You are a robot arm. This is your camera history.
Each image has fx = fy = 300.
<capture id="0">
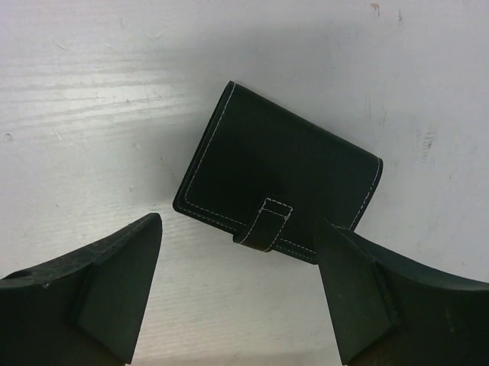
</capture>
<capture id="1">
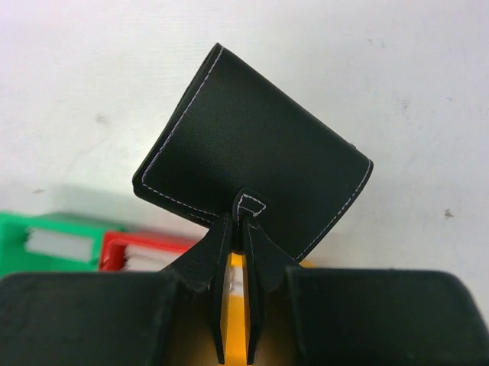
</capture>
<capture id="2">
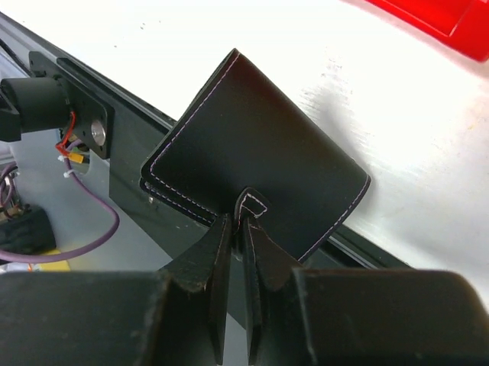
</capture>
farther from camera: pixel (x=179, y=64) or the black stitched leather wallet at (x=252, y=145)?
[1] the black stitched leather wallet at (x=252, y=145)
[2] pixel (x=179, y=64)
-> [2] pixel (x=179, y=64)
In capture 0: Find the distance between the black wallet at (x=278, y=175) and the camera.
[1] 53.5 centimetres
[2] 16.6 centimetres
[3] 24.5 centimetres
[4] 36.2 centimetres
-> [2] 16.6 centimetres
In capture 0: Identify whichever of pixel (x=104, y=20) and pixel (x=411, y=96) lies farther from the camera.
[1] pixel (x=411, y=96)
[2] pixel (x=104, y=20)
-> [1] pixel (x=411, y=96)
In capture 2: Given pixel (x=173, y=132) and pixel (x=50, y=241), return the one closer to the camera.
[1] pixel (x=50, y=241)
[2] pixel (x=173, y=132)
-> [2] pixel (x=173, y=132)
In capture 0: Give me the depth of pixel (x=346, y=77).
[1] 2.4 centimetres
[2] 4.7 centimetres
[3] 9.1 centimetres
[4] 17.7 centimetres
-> [4] 17.7 centimetres
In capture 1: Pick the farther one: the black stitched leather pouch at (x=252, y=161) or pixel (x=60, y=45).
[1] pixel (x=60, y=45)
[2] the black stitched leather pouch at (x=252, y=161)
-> [1] pixel (x=60, y=45)
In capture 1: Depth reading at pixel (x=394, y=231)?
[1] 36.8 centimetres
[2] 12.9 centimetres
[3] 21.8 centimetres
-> [1] 36.8 centimetres
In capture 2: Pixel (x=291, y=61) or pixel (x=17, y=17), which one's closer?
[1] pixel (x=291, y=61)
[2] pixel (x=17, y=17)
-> [1] pixel (x=291, y=61)
